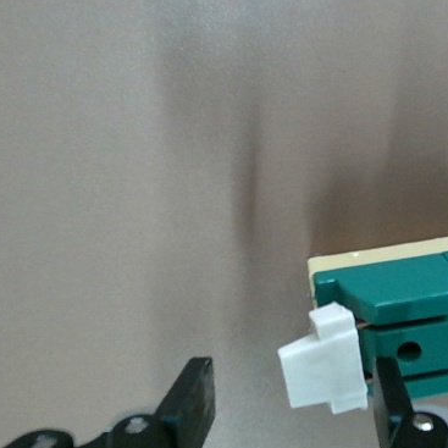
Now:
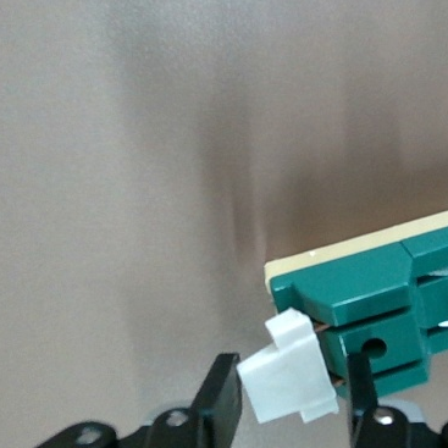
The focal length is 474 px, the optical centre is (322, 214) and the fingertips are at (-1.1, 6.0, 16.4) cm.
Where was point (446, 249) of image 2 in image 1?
out of view
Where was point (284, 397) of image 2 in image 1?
[318, 385]
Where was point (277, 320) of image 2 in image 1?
[321, 311]
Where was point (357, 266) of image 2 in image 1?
[399, 271]
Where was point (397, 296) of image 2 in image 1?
[438, 303]
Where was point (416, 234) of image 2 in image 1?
out of view
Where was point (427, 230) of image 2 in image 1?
out of view
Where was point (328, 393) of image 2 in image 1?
[360, 388]
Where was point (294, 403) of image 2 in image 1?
[327, 393]
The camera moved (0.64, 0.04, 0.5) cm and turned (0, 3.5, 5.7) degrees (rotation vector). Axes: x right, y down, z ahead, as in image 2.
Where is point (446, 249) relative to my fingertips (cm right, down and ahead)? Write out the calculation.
Match in image 1: out of view, so can't triangulate
Depth ~ 16.8 cm
Right of the camera = (x - centre x) * depth / focal length = (446 - 322) * 16.8 / 474 = 4.4 cm
Down from the camera = (y - centre y) * depth / focal length = (249 - 214) * 16.8 / 474 = 1.2 cm
Offset = (right, down, depth) - fingertips = (4.4, 1.2, 16.8) - (-1.1, 6.0, 16.4) = (5.5, -4.8, 0.4) cm
Would closing now pinch that exact spot? no
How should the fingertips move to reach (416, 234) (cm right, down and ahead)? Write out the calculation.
Match in image 1: out of view, so can't triangulate
Depth ~ 18.0 cm
Right of the camera = (x - centre x) * depth / focal length = (416 - 322) * 18.0 / 474 = 3.6 cm
Down from the camera = (y - centre y) * depth / focal length = (234 - 214) * 18.0 / 474 = 0.8 cm
Offset = (right, down, depth) - fingertips = (3.6, 0.8, 18.0) - (-1.1, 6.0, 16.4) = (4.7, -5.2, 1.6) cm
Would closing now pinch that exact spot? no
